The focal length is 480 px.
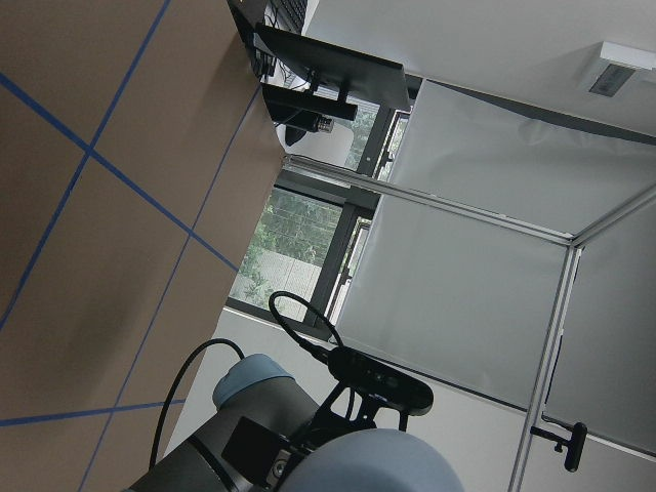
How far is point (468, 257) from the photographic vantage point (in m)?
2.639

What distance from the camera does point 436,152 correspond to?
2864 millimetres

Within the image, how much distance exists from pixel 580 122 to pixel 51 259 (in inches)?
117.66

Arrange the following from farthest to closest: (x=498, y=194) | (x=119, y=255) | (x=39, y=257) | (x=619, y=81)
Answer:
(x=498, y=194) → (x=619, y=81) → (x=119, y=255) → (x=39, y=257)

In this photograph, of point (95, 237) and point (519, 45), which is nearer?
point (95, 237)

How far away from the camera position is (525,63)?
254.2cm

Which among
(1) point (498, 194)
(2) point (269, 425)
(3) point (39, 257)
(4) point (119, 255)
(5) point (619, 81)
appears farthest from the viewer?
(1) point (498, 194)

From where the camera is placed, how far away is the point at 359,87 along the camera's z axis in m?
1.169

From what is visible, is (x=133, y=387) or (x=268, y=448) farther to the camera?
(x=133, y=387)

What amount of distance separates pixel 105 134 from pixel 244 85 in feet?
1.488

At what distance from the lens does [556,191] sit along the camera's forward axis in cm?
277.6

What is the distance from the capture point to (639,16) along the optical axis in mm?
2030

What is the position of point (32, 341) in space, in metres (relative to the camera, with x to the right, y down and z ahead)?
(-0.427, 0.136, 0.686)

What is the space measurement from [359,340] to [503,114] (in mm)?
1619

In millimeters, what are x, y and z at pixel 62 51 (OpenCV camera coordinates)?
(-322, -238, 573)

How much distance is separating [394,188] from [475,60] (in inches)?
63.04

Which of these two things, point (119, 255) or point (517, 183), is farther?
point (517, 183)

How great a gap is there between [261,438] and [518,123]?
2.963m

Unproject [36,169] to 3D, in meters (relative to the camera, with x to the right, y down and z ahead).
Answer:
(-0.366, -0.098, 0.595)

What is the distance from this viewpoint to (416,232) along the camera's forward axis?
268.7 centimetres

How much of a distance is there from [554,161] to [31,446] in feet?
9.382

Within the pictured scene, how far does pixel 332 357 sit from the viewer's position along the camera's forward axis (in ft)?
1.268

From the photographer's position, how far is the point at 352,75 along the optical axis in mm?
1071
